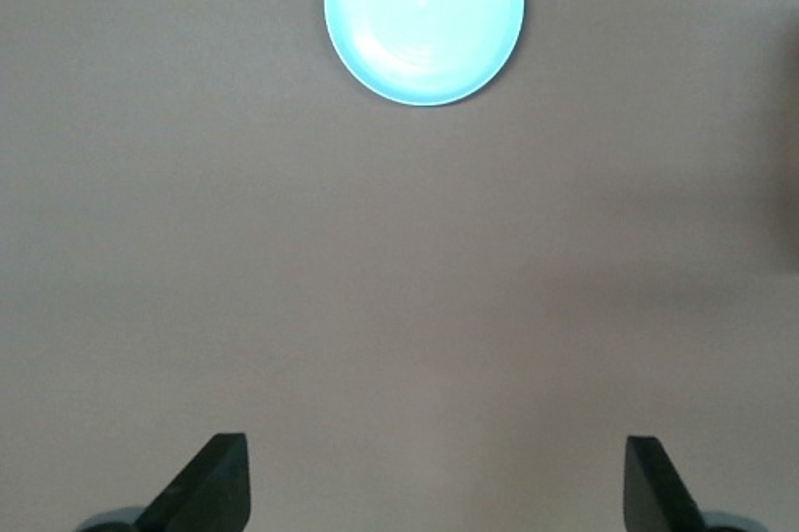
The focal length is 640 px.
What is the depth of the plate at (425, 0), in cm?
59.2
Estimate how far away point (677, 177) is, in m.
0.63
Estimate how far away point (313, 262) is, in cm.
65.5
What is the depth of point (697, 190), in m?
0.63
